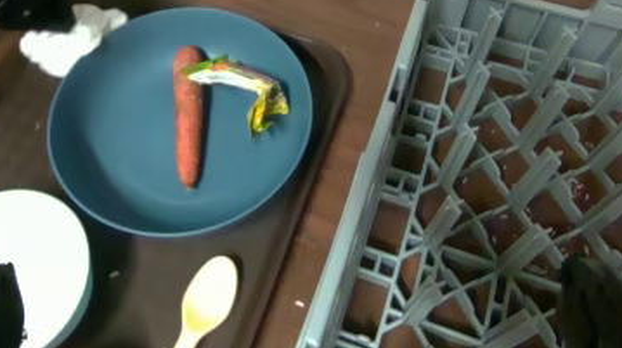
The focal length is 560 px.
Input: Is the carrot within 6 in of the gripper's fingertips, taking the shortest straight path? Reply YES or NO.
Output: NO.
Input: Based on the image, should the gripper go left or right to retreat from the dark-blue plate near (113, 118)?
Output: Right.
